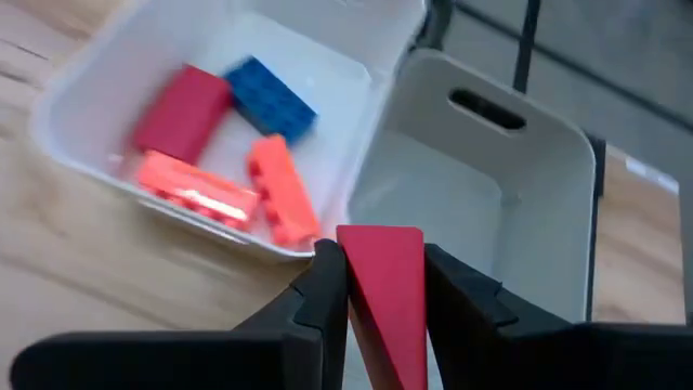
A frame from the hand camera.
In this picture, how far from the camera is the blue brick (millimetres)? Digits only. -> 241
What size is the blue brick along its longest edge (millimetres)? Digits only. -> 66
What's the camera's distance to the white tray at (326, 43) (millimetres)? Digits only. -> 275
